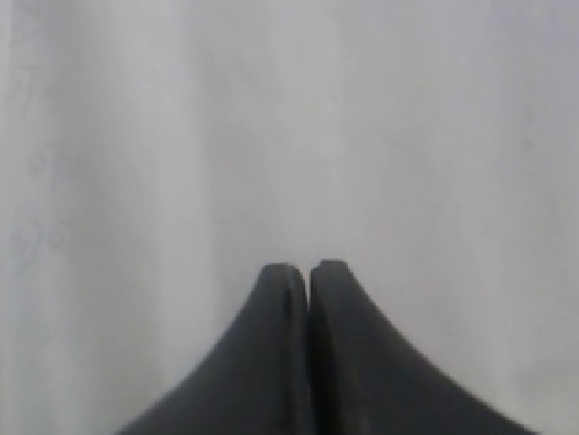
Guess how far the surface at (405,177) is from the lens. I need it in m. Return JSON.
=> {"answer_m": 0.817}
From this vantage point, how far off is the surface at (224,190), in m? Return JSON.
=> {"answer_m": 0.717}
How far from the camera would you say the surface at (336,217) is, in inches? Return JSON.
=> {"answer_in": 30.7}
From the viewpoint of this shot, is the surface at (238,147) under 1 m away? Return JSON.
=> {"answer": true}
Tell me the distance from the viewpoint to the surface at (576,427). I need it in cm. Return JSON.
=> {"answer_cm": 99.2}
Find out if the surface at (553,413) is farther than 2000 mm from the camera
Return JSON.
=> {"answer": false}
